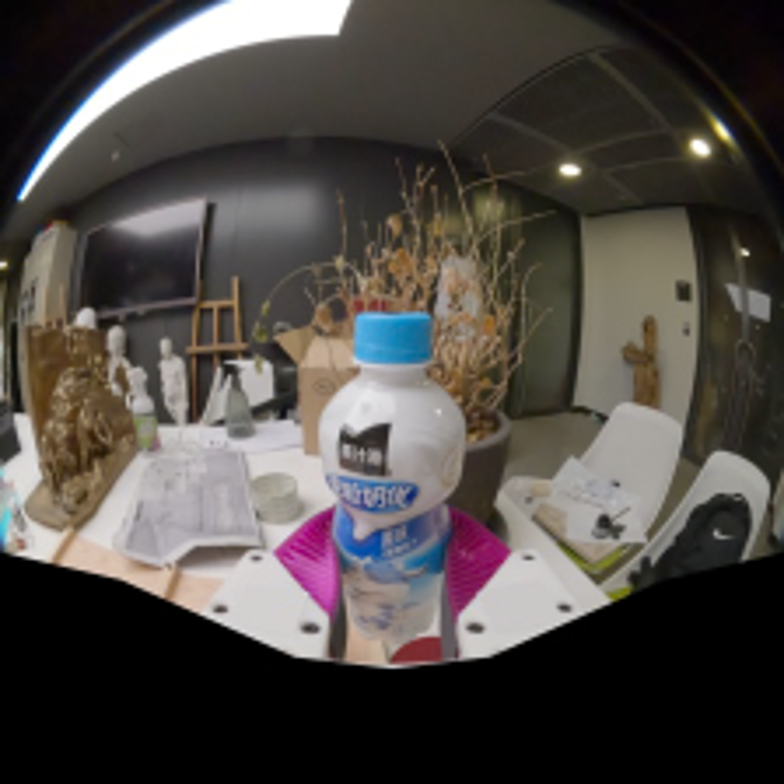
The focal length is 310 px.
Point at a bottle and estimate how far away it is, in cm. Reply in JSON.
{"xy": [393, 442], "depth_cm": 8.7}
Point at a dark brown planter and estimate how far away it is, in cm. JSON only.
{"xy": [484, 470], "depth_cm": 31.1}
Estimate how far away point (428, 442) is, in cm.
9.0
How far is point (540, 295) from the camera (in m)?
3.044
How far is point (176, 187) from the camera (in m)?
1.634
